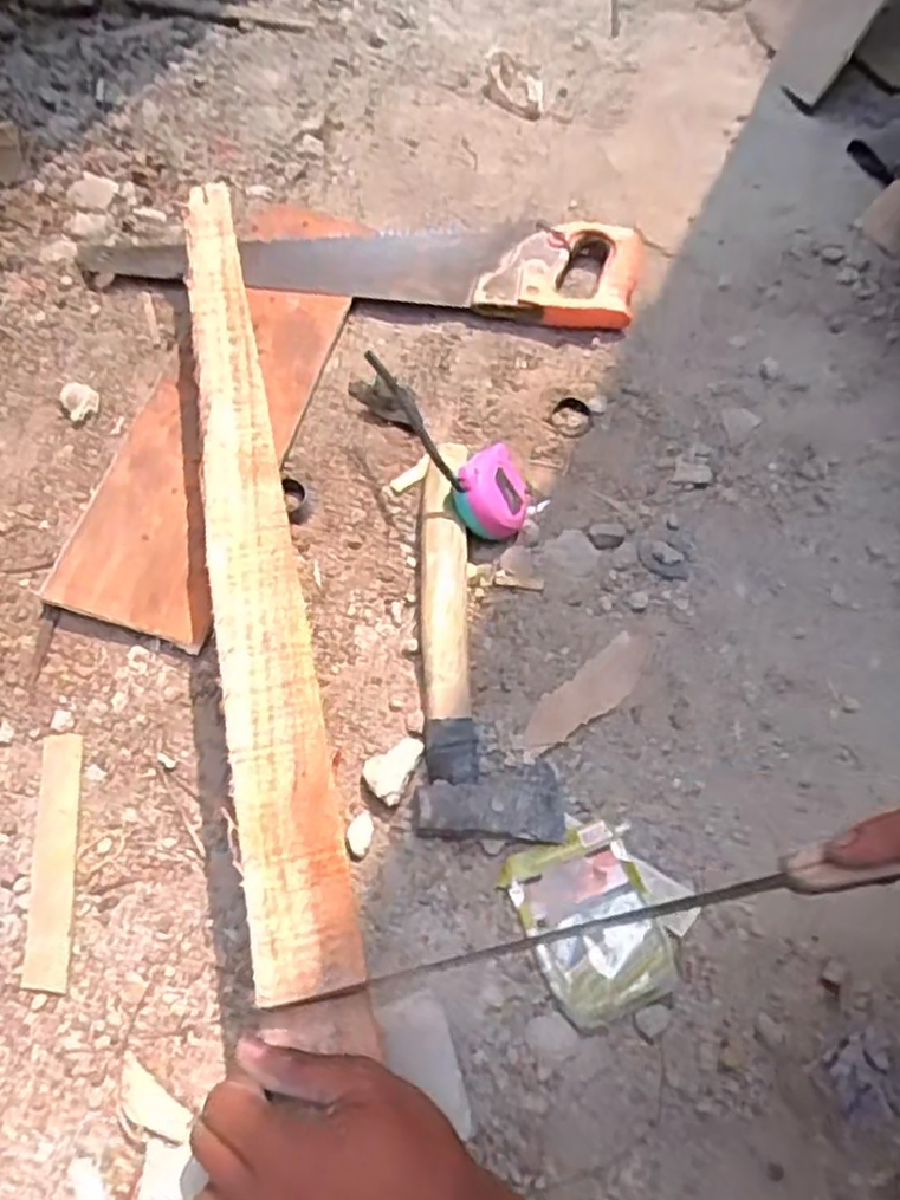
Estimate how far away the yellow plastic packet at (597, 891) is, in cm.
54.9
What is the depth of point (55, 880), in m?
0.546
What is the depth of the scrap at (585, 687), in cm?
62.2
